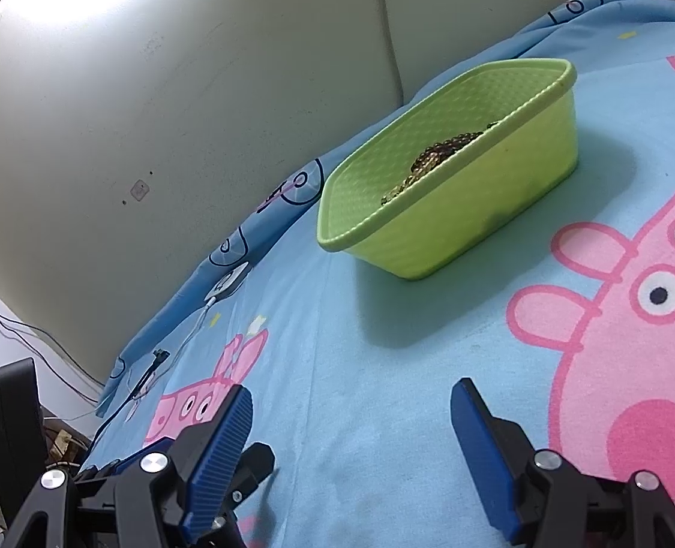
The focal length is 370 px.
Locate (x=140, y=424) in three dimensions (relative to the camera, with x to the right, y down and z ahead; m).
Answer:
(-0.258, 0.189, 0.401)

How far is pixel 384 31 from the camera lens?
14.71 inches

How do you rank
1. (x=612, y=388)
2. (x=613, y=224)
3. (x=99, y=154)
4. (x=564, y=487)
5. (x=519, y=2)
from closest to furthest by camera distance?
(x=564, y=487) → (x=612, y=388) → (x=613, y=224) → (x=519, y=2) → (x=99, y=154)

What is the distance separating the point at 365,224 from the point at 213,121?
379 millimetres

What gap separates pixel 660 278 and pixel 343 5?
1.417 ft

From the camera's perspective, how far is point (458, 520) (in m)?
0.094

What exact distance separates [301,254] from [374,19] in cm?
29.8

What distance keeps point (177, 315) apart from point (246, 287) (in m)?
0.221

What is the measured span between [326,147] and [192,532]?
456 millimetres

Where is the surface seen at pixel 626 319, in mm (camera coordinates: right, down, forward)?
(98, 14, 96)

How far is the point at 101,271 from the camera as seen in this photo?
583 millimetres

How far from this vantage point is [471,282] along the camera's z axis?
0.171 meters

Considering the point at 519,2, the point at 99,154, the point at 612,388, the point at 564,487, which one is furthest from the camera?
the point at 99,154

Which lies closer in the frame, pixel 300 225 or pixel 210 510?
pixel 210 510

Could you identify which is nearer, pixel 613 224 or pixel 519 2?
pixel 613 224

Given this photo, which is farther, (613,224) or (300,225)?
(300,225)

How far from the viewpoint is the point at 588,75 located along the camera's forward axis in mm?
212

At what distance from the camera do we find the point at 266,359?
10.75 inches

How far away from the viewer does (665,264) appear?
3.70 inches

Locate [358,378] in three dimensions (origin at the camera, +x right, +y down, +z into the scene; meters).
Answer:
(0.010, 0.052, 0.180)

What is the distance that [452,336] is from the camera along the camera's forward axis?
0.510 ft

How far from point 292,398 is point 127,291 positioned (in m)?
0.539

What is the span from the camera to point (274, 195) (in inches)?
18.85
